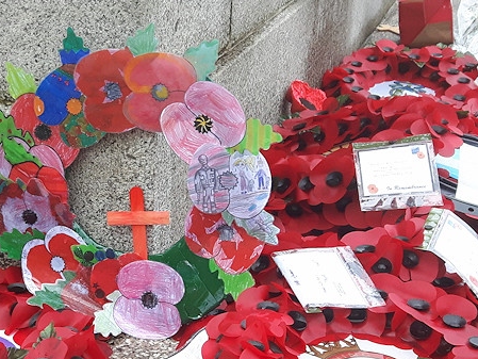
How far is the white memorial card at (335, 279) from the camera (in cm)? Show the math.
Opposite edges: (272, 254), (385, 304)
Real size ≈ 34.5 cm
Apparent size = sqrt((385 - 272)^2 + (304 - 254)^2) = 124 px
Focal length ≈ 790 px
Distance from the camera = focal length * real size / apparent size = 790 * 34.5 / 124 = 219.8 cm
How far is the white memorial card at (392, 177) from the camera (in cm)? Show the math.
Opposite edges: (356, 180), (437, 170)
Real size ≈ 26.8 cm
Apparent size = sqrt((437 - 356)^2 + (180 - 170)^2) = 82 px
Distance from the camera = focal length * real size / apparent size = 790 * 26.8 / 82 = 258.2 cm
